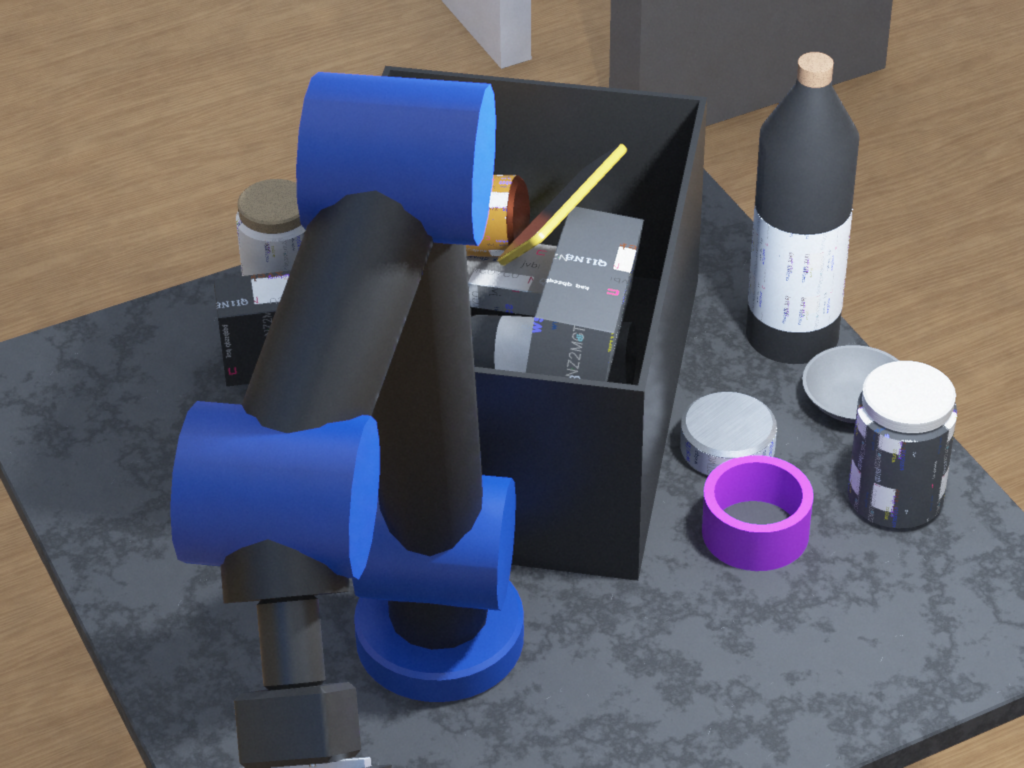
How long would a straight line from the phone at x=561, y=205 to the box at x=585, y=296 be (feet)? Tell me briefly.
~0.5 ft
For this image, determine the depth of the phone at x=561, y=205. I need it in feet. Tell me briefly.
I'd estimate 7.1 ft.
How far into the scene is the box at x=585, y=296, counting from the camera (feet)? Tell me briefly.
Roughly 6.7 ft.
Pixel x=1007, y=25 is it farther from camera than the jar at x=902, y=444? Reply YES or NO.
YES
